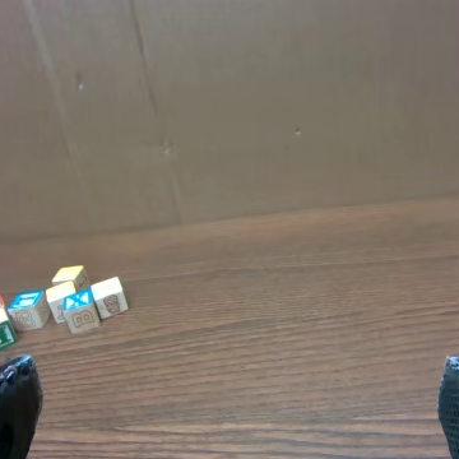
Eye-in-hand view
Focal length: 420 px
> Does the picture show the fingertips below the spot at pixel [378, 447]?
no
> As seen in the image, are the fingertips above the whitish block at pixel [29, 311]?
no
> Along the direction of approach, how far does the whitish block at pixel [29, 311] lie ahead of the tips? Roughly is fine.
29 centimeters
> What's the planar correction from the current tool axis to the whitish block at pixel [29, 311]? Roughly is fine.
22 centimeters left / 19 centimeters down
